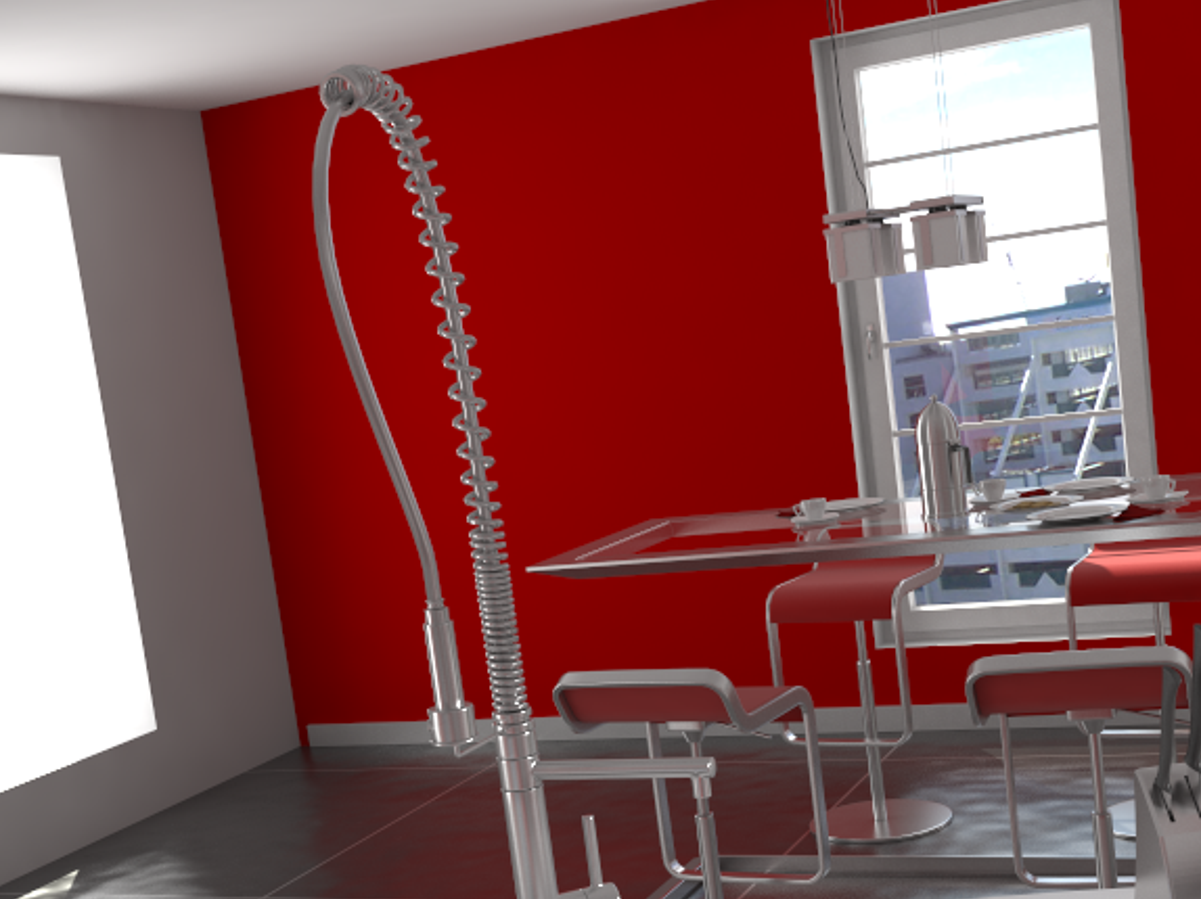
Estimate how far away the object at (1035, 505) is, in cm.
429.4
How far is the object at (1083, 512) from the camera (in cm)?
403.4
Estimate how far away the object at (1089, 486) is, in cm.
451.7
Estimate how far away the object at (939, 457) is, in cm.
437.4
